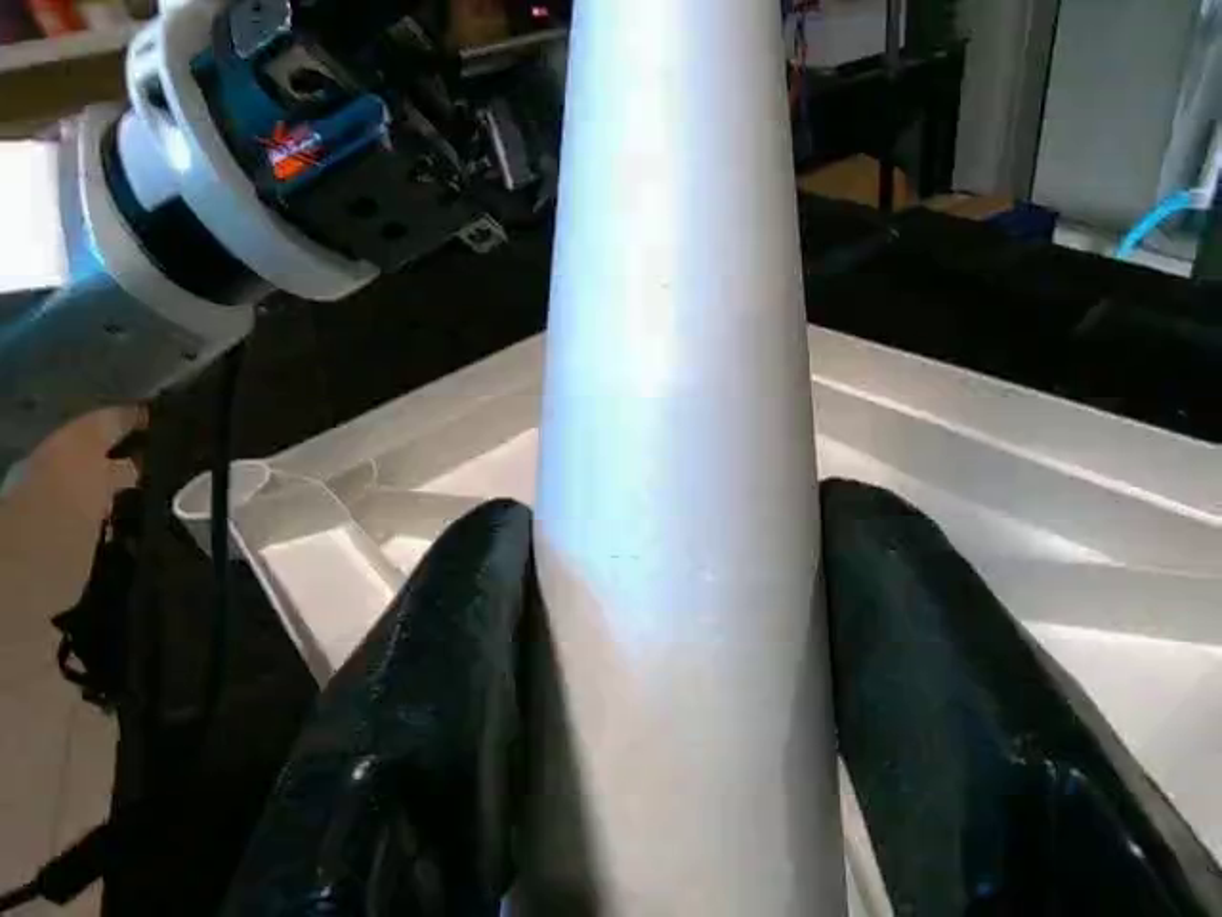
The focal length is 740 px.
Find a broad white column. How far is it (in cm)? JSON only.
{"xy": [684, 793], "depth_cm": 8.1}
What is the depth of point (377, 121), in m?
0.181
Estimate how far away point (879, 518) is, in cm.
9.0
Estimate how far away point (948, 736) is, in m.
0.069
